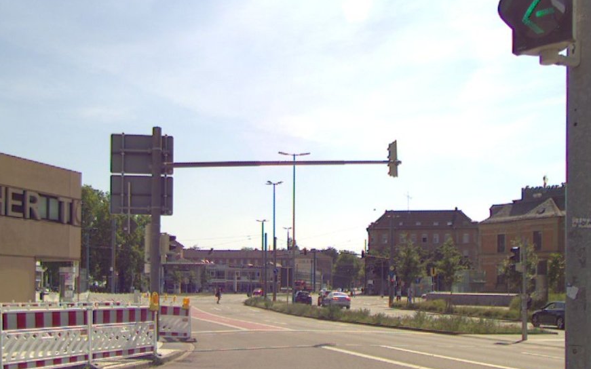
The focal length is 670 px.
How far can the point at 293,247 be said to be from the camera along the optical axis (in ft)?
251

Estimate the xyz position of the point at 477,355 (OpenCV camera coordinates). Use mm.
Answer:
(4062, 3693, 15068)

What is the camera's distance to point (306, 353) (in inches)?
578

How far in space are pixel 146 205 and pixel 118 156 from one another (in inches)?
65.1

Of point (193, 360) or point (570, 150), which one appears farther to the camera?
point (193, 360)

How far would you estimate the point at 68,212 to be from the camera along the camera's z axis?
117 ft

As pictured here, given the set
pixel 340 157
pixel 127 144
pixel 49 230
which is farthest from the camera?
pixel 49 230

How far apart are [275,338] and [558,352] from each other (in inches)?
628

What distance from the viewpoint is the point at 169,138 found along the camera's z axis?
20.7 metres

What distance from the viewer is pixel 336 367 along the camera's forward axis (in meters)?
11.9

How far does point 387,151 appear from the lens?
76.0ft

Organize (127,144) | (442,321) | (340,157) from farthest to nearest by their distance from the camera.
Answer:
(442,321) → (340,157) → (127,144)

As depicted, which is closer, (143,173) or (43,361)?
(43,361)

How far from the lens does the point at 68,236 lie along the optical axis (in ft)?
116

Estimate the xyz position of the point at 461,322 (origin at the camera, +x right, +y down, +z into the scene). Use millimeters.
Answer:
(6713, 5435, 27444)

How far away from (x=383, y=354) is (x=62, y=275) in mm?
37053

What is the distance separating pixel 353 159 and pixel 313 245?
54.8 m

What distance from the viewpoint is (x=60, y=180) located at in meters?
35.1

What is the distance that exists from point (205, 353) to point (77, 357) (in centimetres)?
393

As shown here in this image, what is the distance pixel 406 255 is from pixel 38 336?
2335 inches

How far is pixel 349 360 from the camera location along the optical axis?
43.2 ft

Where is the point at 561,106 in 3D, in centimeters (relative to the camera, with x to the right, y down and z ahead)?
(125, -34, 335)

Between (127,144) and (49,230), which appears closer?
(127,144)
